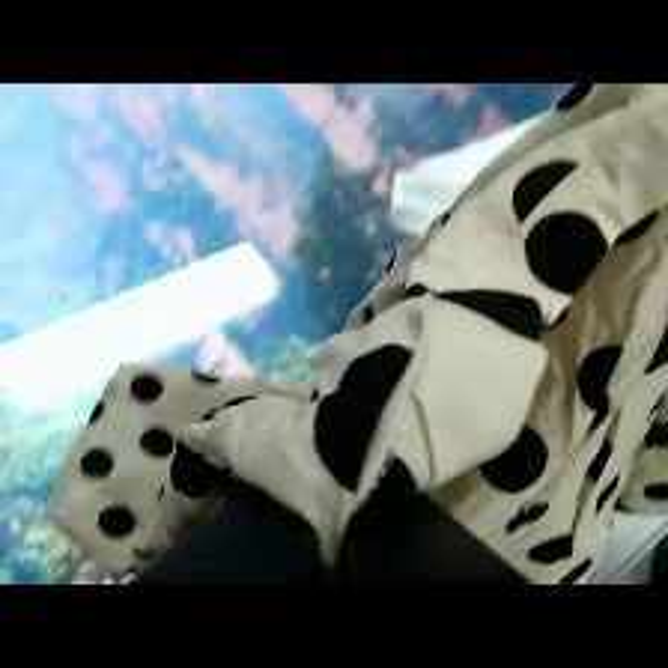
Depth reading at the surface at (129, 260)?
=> Around 626 millimetres
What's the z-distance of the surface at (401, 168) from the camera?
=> Around 751 millimetres
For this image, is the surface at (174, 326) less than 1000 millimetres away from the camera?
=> Yes
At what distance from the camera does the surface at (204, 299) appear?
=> Around 630 millimetres
